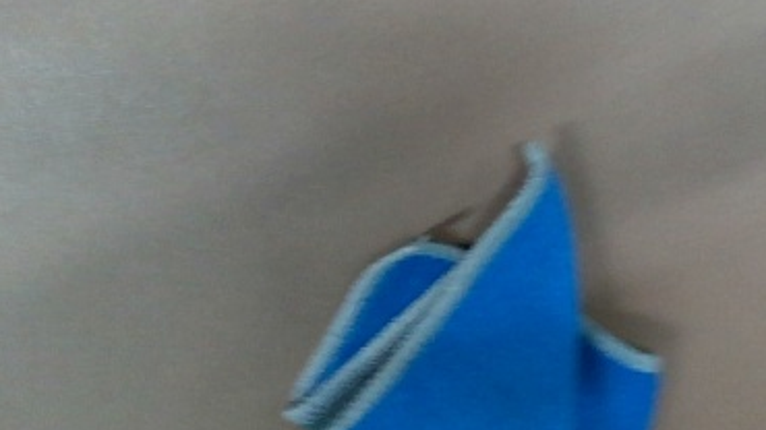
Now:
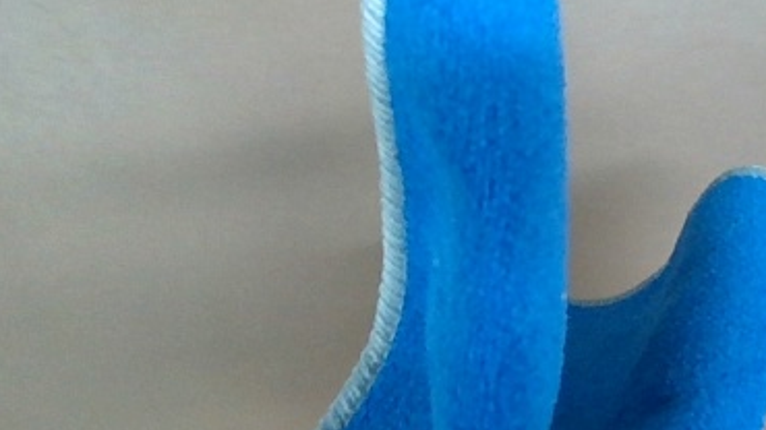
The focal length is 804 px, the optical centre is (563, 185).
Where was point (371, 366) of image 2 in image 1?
moved
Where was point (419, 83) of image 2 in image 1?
moved
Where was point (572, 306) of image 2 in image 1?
moved
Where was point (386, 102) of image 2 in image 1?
moved
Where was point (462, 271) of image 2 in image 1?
moved
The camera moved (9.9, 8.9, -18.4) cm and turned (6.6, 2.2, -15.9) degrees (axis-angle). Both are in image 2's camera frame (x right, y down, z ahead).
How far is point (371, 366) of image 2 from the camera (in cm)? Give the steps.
Same point in image 1: it moved, so can't triangulate
Estimated depth ≈ 17.1 cm
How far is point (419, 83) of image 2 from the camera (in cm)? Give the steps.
Same point in image 1: it moved, so can't triangulate
Estimated depth ≈ 13.7 cm
